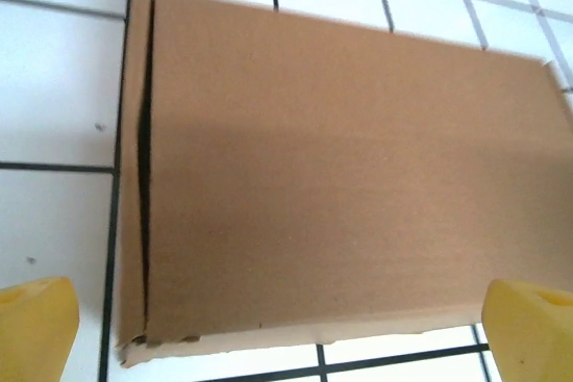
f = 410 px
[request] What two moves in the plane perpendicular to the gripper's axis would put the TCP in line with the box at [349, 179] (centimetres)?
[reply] 3.3 to the right; 2.5 down
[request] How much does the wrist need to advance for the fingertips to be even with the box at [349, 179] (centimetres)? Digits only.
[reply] 9.7
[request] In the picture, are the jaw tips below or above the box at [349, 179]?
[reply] below
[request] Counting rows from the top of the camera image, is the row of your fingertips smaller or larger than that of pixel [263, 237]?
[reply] larger
